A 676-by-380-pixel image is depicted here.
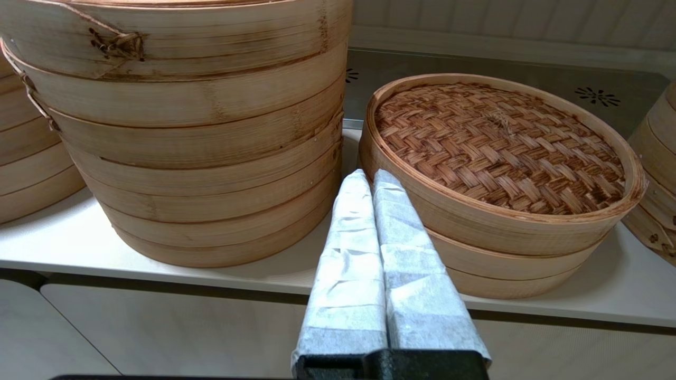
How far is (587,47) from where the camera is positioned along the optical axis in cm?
64.3

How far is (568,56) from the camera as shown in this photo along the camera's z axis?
657 millimetres

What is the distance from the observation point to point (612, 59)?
2.147ft

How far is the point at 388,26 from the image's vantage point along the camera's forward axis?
65.6cm

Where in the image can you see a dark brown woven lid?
(501, 142)

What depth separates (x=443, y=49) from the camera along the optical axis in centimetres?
67.5

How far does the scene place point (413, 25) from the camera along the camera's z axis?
65.4 centimetres

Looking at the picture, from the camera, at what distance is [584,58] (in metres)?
0.656

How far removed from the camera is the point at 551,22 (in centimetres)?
62.5
